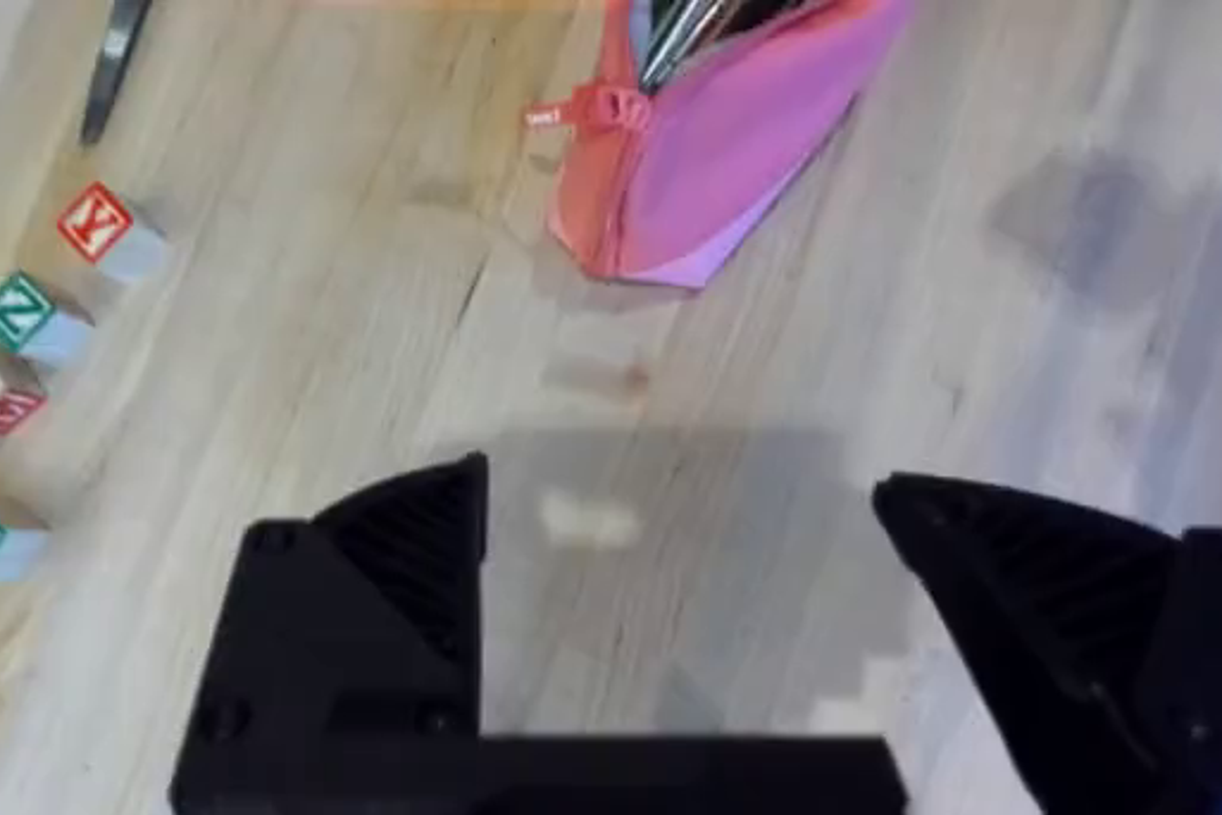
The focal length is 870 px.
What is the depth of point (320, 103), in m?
0.42
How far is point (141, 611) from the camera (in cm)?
39.5
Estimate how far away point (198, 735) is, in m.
0.12
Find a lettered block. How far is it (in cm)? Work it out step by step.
Pixel: (101, 227)
Endpoints: (90, 264), (133, 215)
Apparent span = √((133 - 90)² + (264 - 215)²) = 65 px
Actual span ≈ 2.9 cm
Depth = focal length · actual span / apparent span = 870 · 2.9 / 65 = 38.8 cm
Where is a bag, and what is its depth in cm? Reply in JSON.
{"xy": [689, 153], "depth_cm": 31.9}
